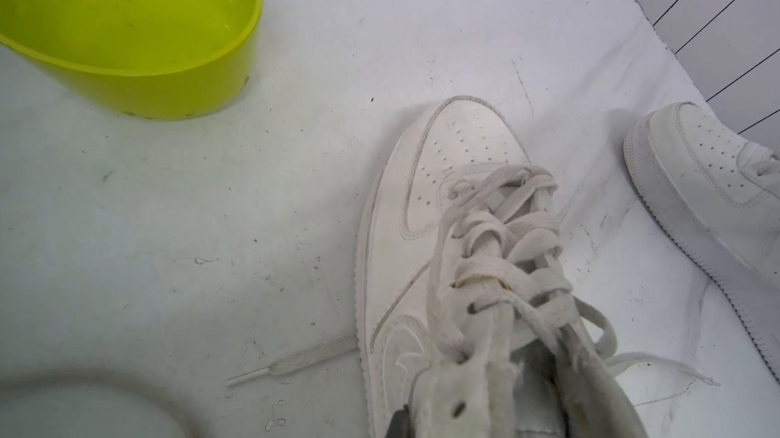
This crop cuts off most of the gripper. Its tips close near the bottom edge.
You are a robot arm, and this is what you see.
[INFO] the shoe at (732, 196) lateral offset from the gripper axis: Right: 24.0 cm.
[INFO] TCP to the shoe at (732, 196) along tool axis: 16.4 cm.
